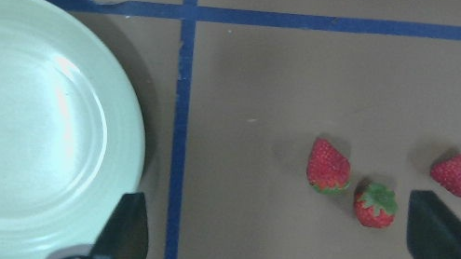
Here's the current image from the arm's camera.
Hit the plate at (42, 129) sideways toward the nearest side edge of the frame. Which way is that, right or left? left
Suppose the photo fades out column by column, beginning on the left. Is the red strawberry at (327, 172) gone before the middle of the picture? no
